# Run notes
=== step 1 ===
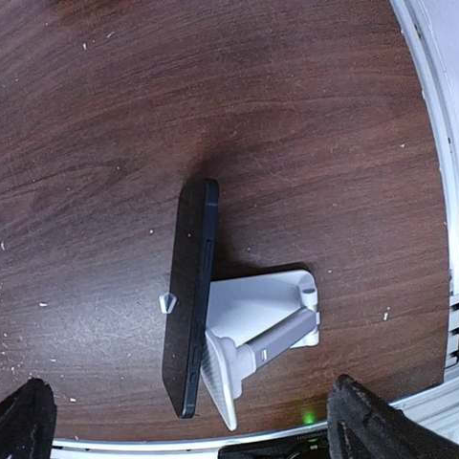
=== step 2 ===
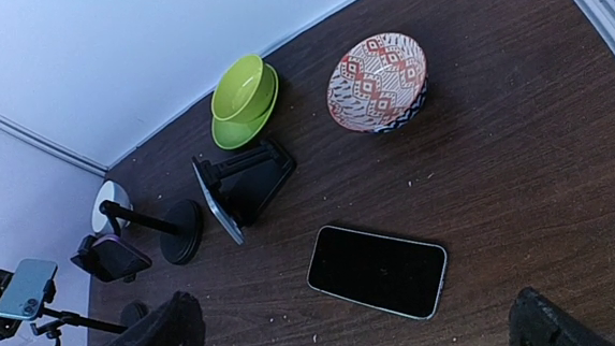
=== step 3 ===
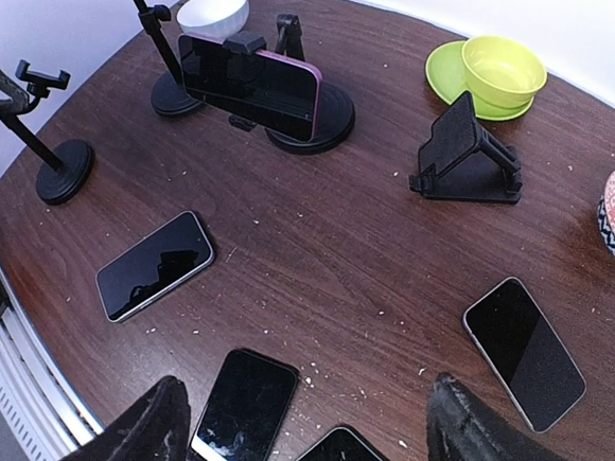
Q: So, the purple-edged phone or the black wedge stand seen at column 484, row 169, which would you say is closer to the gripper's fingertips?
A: The purple-edged phone
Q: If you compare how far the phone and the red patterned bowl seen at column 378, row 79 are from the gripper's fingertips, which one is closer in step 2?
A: The phone
